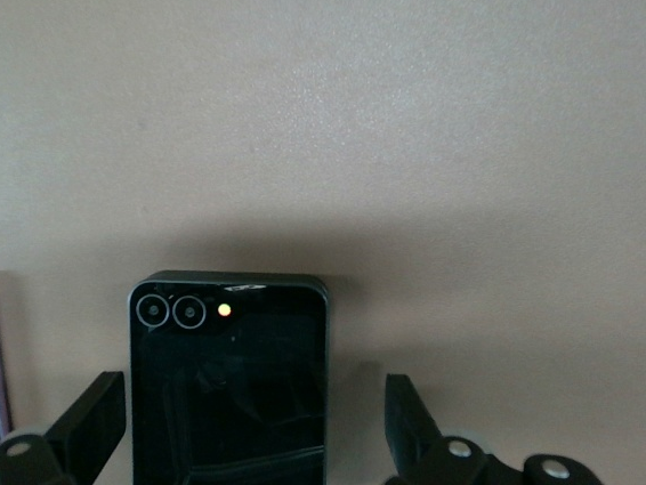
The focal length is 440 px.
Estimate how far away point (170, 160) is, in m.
0.165
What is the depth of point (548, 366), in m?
0.160
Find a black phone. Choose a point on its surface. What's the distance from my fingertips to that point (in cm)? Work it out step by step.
Where the fingertips would meet: at (256, 383), depth ≈ 16.4 cm
Black phone: at (231, 347), depth ≈ 15.5 cm
Forward = object depth - fingertip depth = 15.5 - 16.4 = -0.9 cm
Right of the fingertips ≈ -0.8 cm
Down from the fingertips ≈ -1.6 cm
Straight-line distance = √(forward² + right² + down²) = √((-0.9)² + (-0.8)² + (-1.6)²) = 2.0 cm
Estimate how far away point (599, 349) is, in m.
0.158
